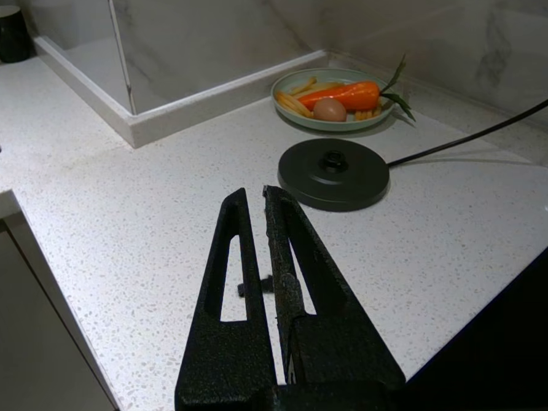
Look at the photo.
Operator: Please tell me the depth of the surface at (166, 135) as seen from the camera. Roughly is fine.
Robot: 24 in
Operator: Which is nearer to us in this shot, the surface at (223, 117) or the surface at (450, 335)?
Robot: the surface at (450, 335)
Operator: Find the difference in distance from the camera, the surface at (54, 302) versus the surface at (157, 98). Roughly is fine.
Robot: 3 in
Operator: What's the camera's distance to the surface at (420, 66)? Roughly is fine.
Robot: 26 in
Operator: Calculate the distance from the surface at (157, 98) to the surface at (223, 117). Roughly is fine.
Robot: 5 in
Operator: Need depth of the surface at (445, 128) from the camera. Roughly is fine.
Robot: 25 in
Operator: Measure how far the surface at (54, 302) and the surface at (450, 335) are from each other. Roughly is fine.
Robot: 25 in
